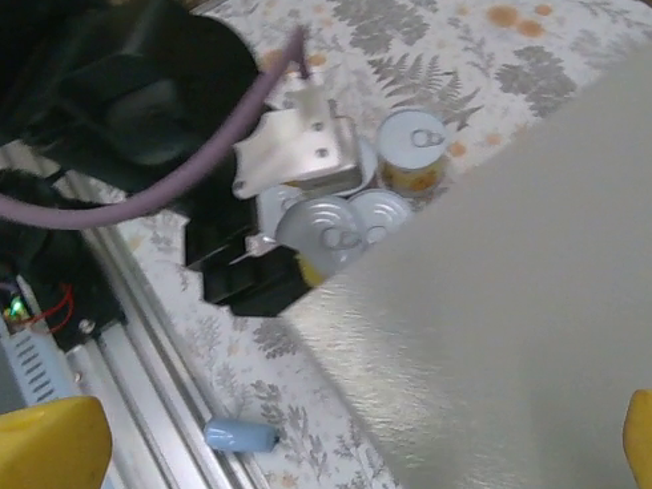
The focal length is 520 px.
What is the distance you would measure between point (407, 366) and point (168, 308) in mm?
441

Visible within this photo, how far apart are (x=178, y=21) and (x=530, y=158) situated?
0.492ft

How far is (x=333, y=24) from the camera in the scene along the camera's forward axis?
0.685m

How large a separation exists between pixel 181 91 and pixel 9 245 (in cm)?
33.7

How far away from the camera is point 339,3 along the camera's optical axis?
0.700 metres

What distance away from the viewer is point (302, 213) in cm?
43.2

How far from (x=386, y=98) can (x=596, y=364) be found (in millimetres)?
524

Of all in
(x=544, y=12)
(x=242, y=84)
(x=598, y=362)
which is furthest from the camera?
(x=544, y=12)

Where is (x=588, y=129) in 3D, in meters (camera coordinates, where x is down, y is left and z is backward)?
(-0.041, -0.093, -0.176)

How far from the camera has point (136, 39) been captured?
0.200 m

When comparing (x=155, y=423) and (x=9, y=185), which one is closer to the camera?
(x=9, y=185)

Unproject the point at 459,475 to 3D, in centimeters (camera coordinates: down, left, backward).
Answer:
(6.2, -3.6, -13.9)

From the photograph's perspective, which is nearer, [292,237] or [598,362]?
[598,362]

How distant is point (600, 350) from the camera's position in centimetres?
14.7

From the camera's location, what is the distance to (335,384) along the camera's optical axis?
15.4 centimetres

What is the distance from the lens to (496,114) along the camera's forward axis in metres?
0.594

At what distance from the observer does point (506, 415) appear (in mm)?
143

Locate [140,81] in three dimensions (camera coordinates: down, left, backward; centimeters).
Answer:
(-6.6, 7.5, -21.1)

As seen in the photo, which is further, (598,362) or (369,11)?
(369,11)

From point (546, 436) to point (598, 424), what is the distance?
15 millimetres

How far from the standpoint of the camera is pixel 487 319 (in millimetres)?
155

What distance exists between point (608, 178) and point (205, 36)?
171 mm

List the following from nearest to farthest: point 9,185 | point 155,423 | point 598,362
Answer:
point 598,362 < point 9,185 < point 155,423
